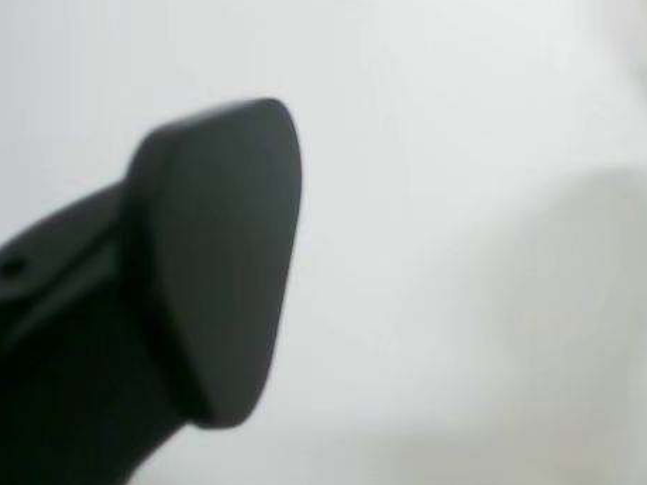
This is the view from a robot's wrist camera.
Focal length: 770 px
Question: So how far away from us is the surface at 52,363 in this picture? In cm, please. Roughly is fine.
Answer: 8 cm

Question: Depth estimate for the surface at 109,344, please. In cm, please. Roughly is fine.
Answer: 8 cm

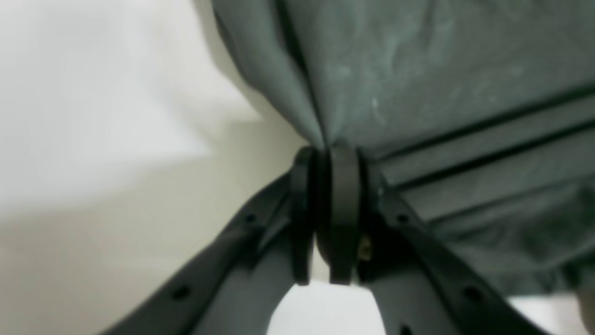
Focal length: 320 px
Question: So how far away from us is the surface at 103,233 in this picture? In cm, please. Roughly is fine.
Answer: 16 cm

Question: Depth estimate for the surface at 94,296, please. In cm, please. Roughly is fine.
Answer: 16 cm

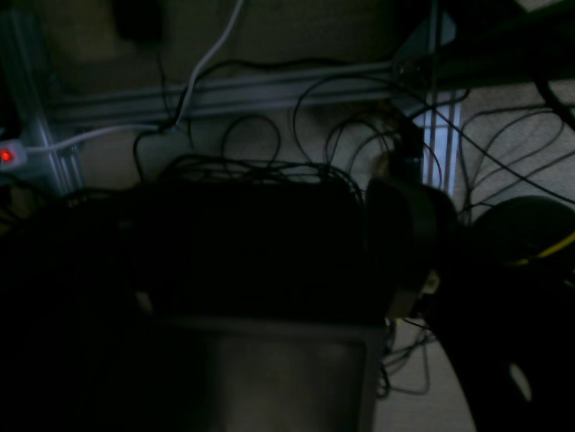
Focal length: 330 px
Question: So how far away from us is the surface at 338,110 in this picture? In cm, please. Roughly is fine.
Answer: 59 cm

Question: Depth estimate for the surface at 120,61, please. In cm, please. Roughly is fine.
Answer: 62 cm

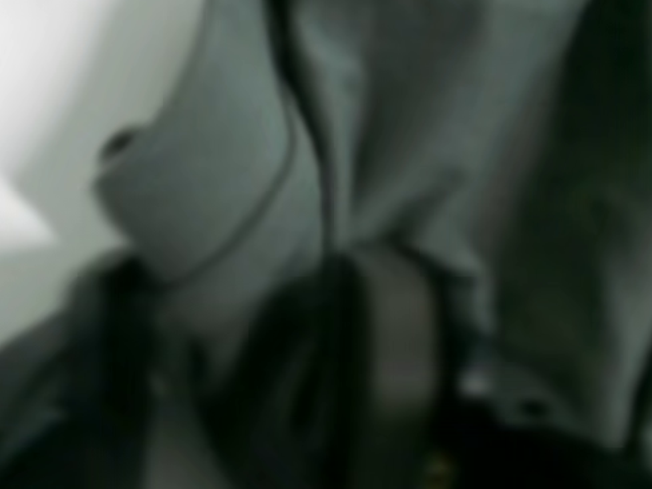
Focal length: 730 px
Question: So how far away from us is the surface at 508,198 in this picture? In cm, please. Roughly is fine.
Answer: 13 cm

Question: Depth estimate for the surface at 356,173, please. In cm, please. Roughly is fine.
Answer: 13 cm

